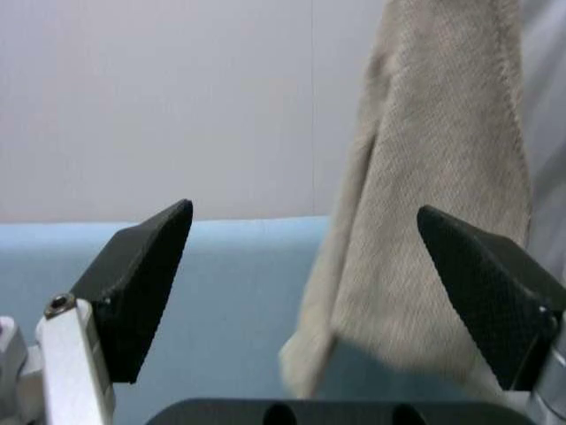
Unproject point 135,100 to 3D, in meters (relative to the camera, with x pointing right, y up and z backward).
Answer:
(-0.341, 0.201, -0.672)

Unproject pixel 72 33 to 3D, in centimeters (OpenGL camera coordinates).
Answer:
(-47.6, 30.9, -64.9)

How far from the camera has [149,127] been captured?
0.681m

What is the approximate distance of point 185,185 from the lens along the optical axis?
2.297 feet

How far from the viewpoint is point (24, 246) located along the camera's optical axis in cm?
62.8

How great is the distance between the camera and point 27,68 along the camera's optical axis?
0.657 meters

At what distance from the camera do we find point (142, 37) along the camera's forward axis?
2.145 feet

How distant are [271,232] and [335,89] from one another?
295 millimetres

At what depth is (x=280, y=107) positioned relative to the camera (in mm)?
680

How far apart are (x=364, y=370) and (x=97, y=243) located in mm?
625

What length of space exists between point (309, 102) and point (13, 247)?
70.6 cm

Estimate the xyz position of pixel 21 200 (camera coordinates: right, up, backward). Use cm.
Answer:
(-63.4, 2.5, -69.6)

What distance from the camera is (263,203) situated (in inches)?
27.96

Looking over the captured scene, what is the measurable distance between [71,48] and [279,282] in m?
0.621

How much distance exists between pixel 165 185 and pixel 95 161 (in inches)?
6.83

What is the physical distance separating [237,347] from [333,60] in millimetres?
533

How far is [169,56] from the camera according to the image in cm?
66.0

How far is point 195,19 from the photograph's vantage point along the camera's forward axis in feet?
2.132
